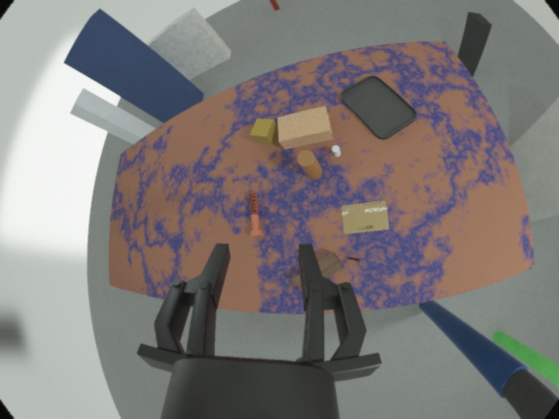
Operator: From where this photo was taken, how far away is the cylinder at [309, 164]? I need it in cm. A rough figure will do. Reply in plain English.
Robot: The range from the camera to the cylinder at [309, 164] is 35 centimeters.
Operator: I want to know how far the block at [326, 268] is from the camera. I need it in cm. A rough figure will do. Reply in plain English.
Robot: From where the picture was taken, the block at [326, 268] is about 36 centimeters away.
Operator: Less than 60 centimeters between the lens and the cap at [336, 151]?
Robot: Yep.
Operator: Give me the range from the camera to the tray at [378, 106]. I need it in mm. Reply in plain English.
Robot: The z-distance from the camera to the tray at [378, 106] is 390 millimeters.
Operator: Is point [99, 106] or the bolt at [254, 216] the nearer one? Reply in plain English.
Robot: Of point [99, 106] and the bolt at [254, 216], the camera is closer to the bolt at [254, 216].
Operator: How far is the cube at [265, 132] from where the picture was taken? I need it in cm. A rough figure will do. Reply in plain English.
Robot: The distance from the camera to the cube at [265, 132] is 44 centimeters.
